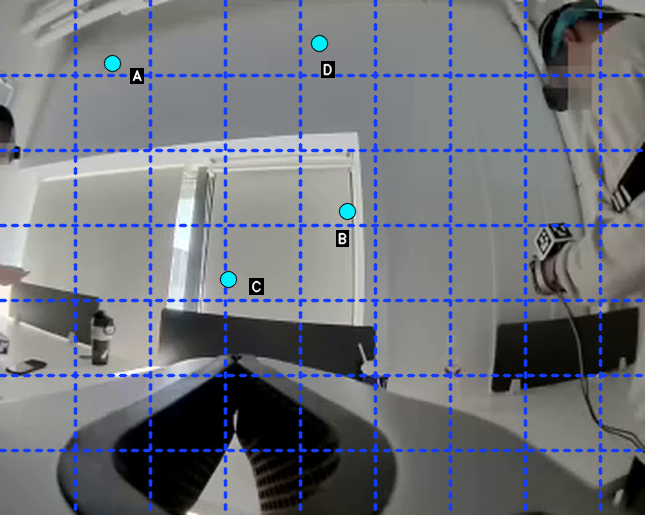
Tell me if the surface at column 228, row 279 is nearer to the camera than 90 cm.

no

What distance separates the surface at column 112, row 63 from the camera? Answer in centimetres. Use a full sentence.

The surface at column 112, row 63 has a depth from the camera of 120 cm.

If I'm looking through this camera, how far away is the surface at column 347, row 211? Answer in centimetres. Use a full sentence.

The surface at column 347, row 211 lies at roughly 129 cm from the camera.

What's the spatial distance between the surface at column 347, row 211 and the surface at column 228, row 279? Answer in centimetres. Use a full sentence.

The segment joining the surface at column 347, row 211 and the surface at column 228, row 279 has a length of 63 cm.

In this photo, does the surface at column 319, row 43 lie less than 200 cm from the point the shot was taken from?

yes

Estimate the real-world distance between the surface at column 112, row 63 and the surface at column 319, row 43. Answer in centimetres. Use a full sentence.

The surface at column 112, row 63 and the surface at column 319, row 43 sit about 138 cm from each other.

